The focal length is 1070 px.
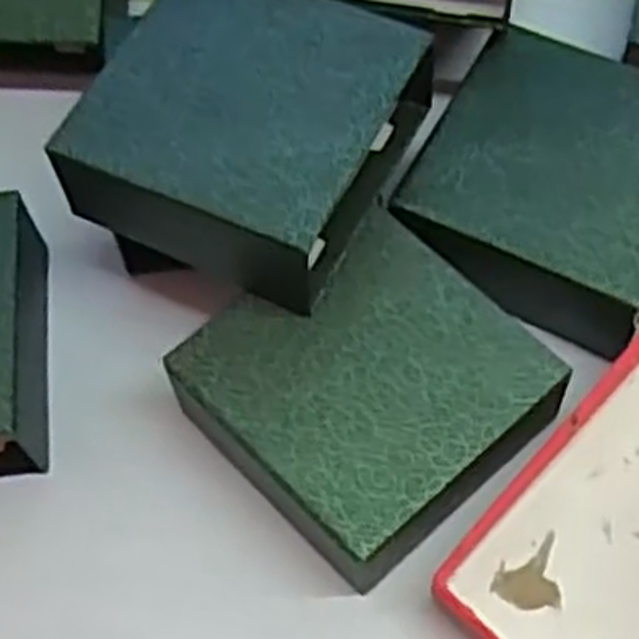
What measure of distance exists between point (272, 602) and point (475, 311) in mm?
112

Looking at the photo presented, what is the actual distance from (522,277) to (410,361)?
49mm

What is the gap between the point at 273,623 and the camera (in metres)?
0.332

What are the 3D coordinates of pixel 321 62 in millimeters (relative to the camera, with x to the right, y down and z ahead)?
(1, -81, 346)

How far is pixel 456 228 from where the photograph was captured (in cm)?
35.4

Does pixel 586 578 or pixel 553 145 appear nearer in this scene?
pixel 586 578

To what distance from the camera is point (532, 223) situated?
353 mm

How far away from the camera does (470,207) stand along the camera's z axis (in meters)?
0.357

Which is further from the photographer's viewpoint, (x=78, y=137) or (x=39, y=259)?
(x=39, y=259)

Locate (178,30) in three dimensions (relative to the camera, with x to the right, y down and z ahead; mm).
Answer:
(-46, -94, 357)

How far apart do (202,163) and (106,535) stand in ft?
0.409

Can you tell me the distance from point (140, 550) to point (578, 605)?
141 mm

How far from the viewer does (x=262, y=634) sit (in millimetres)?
331

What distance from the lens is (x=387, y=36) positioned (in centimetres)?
34.8

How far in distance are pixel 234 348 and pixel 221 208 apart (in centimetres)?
4.5

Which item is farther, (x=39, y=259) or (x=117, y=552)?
(x=39, y=259)

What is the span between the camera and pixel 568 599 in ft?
1.050

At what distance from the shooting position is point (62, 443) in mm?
363

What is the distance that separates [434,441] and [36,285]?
0.160 m

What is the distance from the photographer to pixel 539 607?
0.319 m

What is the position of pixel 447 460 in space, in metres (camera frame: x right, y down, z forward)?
(0.038, 0.042, 0.315)
